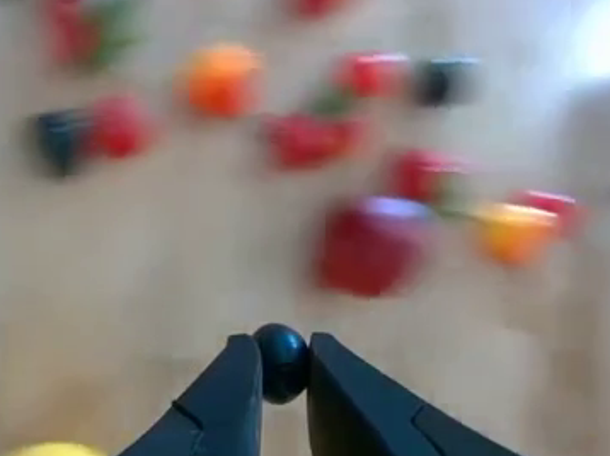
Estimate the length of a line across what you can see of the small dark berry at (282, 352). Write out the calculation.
Physical size ≈ 1.4 cm
Endpoints: (278, 324), (289, 400)
Apparent size = √((289 − 278)² + (400 − 324)²) = 77 px
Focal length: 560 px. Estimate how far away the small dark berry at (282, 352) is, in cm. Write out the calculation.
Distance from the camera = focal length × physical size ÷ apparent size = 560 × 1.4 ÷ 77 = 10.2 cm
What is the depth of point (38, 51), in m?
0.237
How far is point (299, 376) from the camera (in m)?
0.103
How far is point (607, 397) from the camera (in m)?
0.312
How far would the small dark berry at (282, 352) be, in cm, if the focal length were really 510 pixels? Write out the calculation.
Distance from the camera = focal length × physical size ÷ apparent size = 510 × 1.4 ÷ 77 = 9.3 cm
